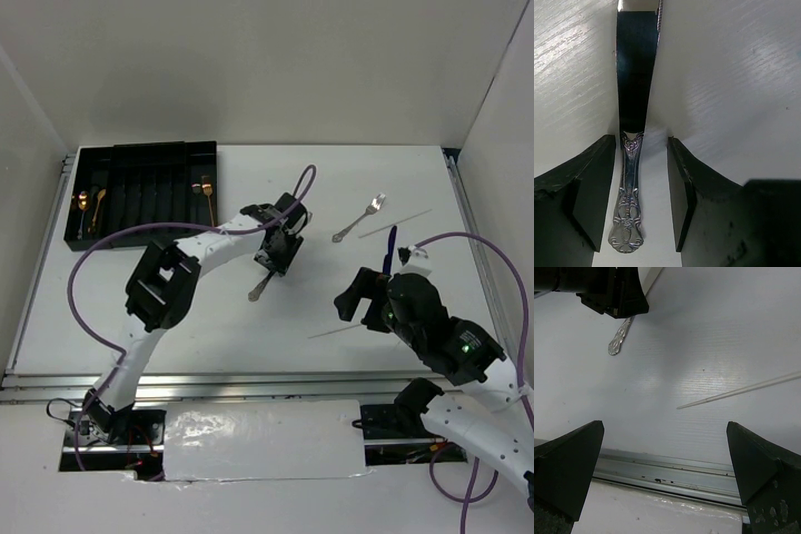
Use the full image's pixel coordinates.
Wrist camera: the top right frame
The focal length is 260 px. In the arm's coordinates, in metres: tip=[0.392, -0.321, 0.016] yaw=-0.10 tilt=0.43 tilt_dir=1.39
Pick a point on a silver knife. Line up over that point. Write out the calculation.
Silver knife: at (636, 71)
Going straight down, the gripper lands at: (639, 141)
Error right in the image ≈ 0.000 m
Error up in the image ≈ 0.043 m
Image right, in the arm's axes = (cos(yaw), sin(yaw)) = (cos(-0.10), sin(-0.10)) = (0.995, -0.100)
Image up, in the arm's axes = (-sin(yaw), cos(yaw)) = (0.100, 0.995)
Move = error right × image right + error up × image up = 0.000 × (0.995, -0.100) + 0.043 × (0.100, 0.995) = (0.004, 0.043) m
Target = tip + move = (0.392, -0.321) + (0.004, 0.043) = (0.396, -0.278) m
Distance to move = √(0.004² + 0.043²) = 0.043 m
Already lined up (within 0.02 m)? 0.043 ≥ 0.02, so no
